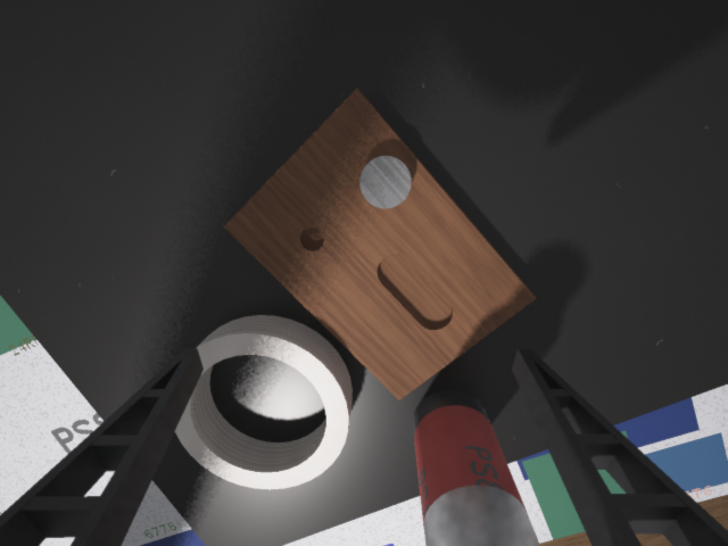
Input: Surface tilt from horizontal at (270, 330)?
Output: 89°
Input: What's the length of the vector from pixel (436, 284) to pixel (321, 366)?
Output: 7 cm
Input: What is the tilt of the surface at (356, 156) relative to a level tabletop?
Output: 0°
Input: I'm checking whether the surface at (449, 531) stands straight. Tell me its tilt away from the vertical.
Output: 22°
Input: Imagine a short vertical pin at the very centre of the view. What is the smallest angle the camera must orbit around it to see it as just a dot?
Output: 17°
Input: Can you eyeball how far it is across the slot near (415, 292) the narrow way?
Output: 2 cm
